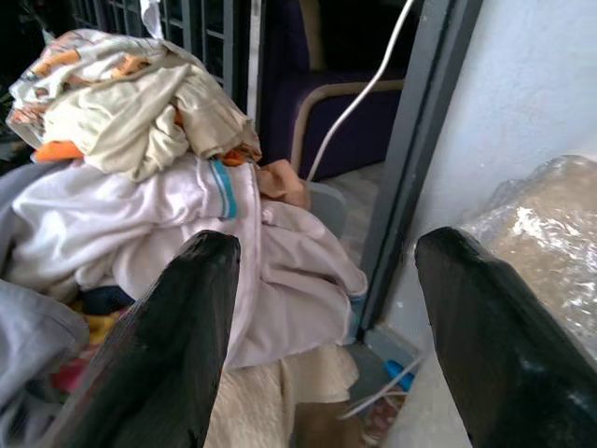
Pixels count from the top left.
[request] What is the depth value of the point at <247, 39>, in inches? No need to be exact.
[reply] The point at <247, 39> sits about 50 in away.
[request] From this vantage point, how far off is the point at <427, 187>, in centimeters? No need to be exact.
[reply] About 84 cm.
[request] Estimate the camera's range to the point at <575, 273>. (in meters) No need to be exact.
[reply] Around 0.18 m.
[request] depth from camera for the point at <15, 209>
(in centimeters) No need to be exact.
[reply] I'd say 32 cm.
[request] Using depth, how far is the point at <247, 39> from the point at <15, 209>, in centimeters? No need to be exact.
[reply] It's about 111 cm.
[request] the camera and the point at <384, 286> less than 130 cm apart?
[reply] yes
